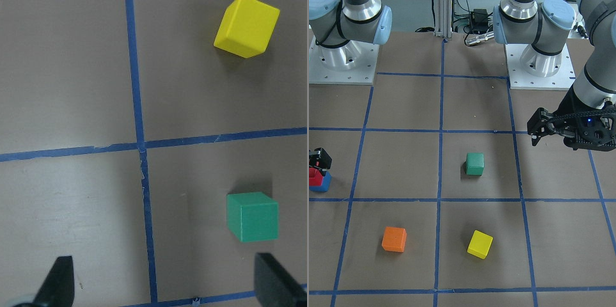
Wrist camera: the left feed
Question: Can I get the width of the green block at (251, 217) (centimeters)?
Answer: 6.7 centimeters or so.

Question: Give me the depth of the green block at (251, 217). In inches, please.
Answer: Looks like 14.4 inches.

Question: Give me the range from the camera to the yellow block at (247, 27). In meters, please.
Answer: I'd say 0.331 meters.

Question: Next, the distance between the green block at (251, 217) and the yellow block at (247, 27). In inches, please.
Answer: approx 8.8 inches

